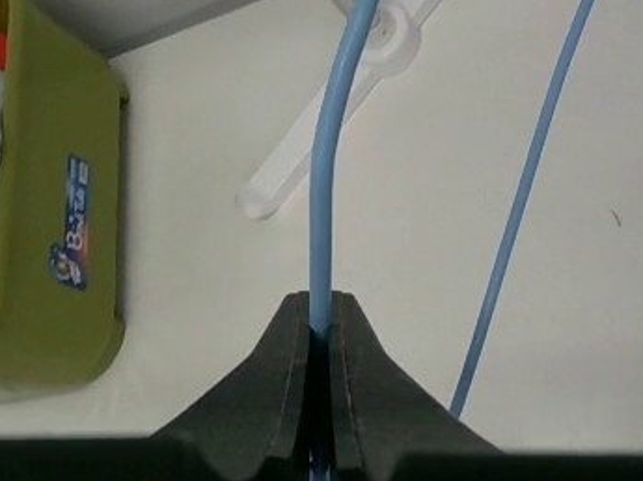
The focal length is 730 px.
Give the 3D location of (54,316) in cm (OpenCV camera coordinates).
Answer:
(-21.6, 6.1, 58.9)

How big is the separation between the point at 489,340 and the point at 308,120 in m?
0.24

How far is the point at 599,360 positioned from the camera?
0.48 metres

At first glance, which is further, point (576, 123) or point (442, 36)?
point (442, 36)

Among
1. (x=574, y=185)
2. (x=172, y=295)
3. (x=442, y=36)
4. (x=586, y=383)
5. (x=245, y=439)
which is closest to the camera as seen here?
(x=245, y=439)

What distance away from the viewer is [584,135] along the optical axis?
1.717ft

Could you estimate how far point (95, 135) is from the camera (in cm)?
68.0

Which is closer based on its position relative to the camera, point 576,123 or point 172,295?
point 576,123

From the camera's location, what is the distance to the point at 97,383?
26.65 inches

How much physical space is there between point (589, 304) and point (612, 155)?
108 millimetres

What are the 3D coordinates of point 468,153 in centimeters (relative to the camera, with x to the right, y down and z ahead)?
(11.4, -6.7, 56.2)

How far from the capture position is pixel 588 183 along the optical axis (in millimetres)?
513

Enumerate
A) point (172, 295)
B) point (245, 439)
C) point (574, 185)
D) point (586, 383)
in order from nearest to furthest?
point (245, 439) → point (586, 383) → point (574, 185) → point (172, 295)

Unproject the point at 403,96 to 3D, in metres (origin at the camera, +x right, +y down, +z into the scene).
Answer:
(0.068, -0.120, 0.603)

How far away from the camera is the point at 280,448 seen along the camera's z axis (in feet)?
0.25

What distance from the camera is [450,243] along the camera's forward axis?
54.9cm

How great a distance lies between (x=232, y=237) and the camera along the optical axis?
25.50 inches

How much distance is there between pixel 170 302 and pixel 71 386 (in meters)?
0.13

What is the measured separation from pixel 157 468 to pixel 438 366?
0.51 meters

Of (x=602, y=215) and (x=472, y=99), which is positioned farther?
(x=472, y=99)

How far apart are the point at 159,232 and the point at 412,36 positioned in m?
0.29

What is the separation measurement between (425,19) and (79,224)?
347 mm

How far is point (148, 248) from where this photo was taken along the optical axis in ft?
2.27
